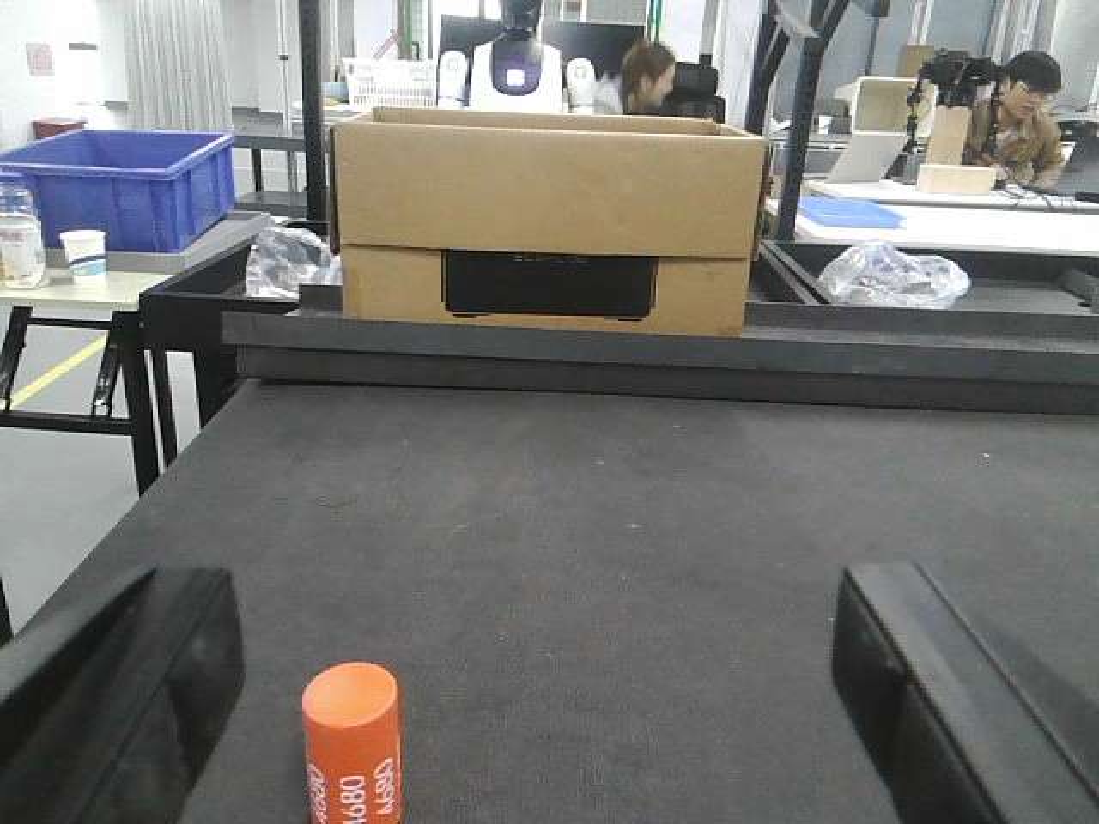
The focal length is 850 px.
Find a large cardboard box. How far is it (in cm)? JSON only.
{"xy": [483, 218], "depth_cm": 90.6}
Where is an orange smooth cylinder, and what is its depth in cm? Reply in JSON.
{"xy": [352, 702], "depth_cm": 40.3}
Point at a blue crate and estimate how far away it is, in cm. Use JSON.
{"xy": [155, 189], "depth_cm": 144.7}
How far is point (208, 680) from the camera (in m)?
0.096
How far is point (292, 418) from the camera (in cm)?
88.1
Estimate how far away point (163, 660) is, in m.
0.088
